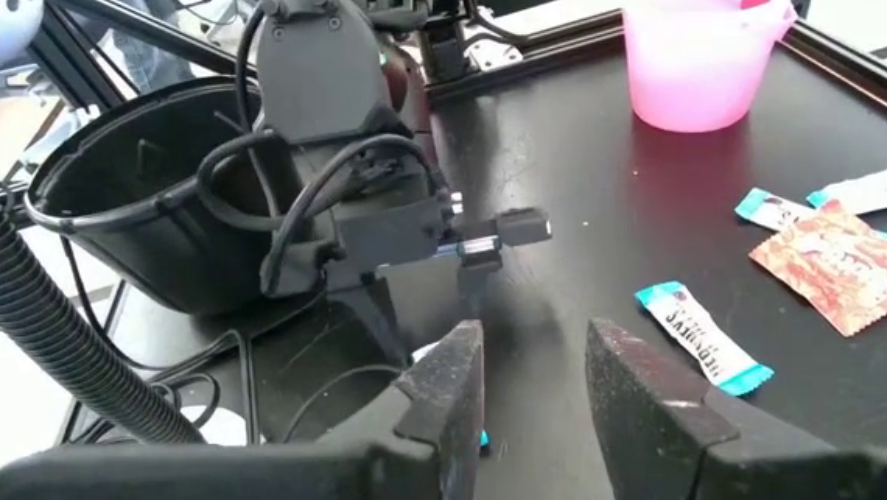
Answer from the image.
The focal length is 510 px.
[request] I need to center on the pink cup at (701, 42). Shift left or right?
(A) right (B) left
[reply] A
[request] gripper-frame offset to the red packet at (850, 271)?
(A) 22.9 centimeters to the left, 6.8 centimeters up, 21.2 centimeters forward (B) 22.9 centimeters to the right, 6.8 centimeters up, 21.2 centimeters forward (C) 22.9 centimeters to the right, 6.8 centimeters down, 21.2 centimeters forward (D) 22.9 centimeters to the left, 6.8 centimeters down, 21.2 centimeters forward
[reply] C
